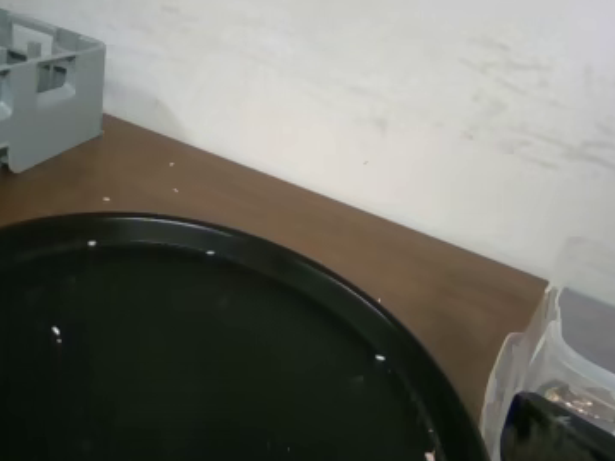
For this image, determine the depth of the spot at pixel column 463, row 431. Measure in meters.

The spot at pixel column 463, row 431 sits about 0.349 meters away.

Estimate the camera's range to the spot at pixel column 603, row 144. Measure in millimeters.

The camera is 571 millimeters from the spot at pixel column 603, row 144.

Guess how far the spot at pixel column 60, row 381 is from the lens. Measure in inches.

The spot at pixel column 60, row 381 sits about 12.0 inches away.

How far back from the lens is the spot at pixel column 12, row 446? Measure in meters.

The camera is 0.261 meters from the spot at pixel column 12, row 446.

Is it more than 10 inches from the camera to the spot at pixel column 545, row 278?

yes

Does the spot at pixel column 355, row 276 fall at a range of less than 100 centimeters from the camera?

yes

